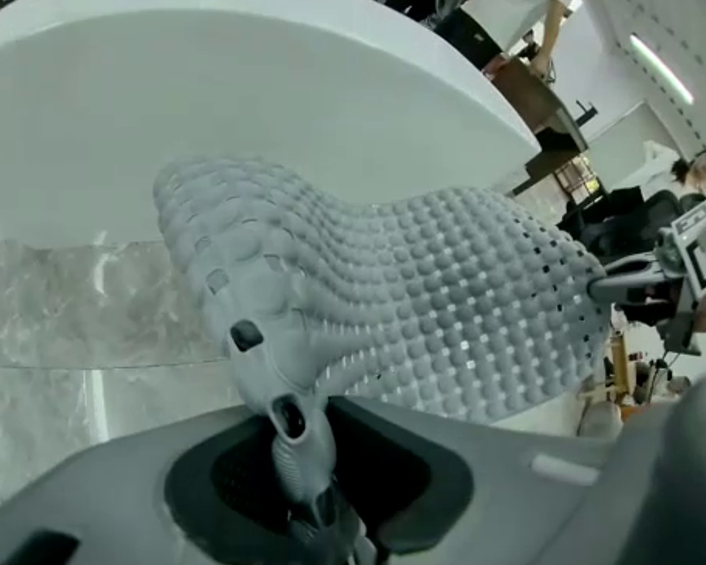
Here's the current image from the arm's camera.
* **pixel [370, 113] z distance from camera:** 34 centimeters
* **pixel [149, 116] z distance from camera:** 22 centimeters
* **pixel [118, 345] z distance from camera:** 40 centimeters
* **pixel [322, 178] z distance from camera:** 47 centimeters
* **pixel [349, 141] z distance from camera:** 39 centimeters
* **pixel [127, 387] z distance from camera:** 39 centimeters
